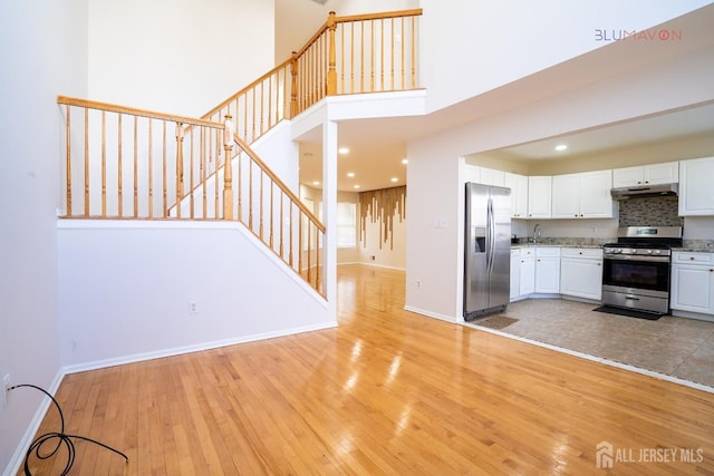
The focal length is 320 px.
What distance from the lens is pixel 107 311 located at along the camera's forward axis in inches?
108

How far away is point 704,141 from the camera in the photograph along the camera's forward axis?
14.4 feet

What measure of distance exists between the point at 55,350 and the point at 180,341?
34.7 inches

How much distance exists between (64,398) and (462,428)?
269cm

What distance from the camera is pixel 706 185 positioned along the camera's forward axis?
419cm

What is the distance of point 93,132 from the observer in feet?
13.5

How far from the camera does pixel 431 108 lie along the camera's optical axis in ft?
11.4

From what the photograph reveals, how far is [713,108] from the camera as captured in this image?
3.31m

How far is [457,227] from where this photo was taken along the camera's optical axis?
13.3 feet

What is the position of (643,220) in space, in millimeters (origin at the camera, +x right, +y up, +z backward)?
(4467, 279, -4969)

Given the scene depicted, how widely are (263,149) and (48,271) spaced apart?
2844mm

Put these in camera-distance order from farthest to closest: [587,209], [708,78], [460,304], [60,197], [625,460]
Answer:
1. [587,209]
2. [460,304]
3. [60,197]
4. [708,78]
5. [625,460]

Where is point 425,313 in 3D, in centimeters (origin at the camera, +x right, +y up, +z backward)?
(96, -106, -446)

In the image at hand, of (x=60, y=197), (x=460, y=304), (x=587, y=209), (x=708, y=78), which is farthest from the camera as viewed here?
(x=587, y=209)

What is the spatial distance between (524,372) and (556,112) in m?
2.43

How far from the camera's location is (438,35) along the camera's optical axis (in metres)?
3.42

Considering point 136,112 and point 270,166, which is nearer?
point 136,112

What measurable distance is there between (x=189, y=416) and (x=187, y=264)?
1.47 meters

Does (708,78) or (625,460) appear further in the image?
(708,78)

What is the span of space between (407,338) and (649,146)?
15.9ft

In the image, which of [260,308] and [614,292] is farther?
[614,292]

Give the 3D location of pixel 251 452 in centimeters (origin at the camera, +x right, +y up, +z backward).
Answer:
(-56, -114, -169)

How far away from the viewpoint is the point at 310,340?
3387 mm
